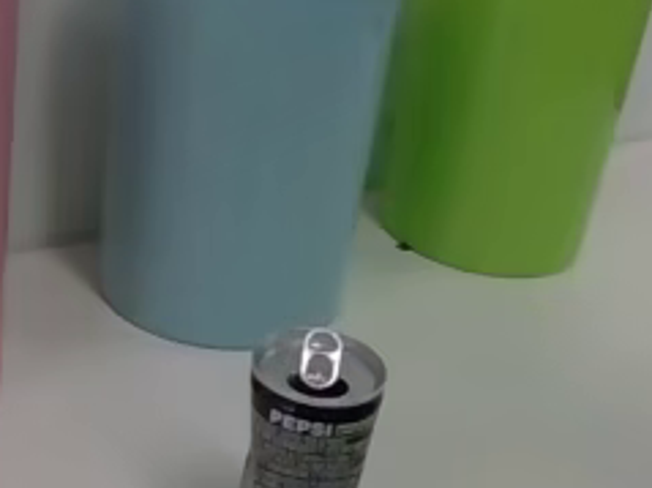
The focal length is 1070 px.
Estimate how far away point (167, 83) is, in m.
0.547
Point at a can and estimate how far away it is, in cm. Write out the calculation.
Location: (315, 407)
Edges: (250, 458), (358, 476)
Apparent span = √((358 − 250)² + (476 − 458)²) = 109 px
Physical span ≈ 4.1 cm
Depth = focal length × physical span ÷ apparent span = 1070 × 4.1 ÷ 109 = 40.2 cm
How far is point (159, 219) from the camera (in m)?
0.580
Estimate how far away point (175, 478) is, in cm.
49.8
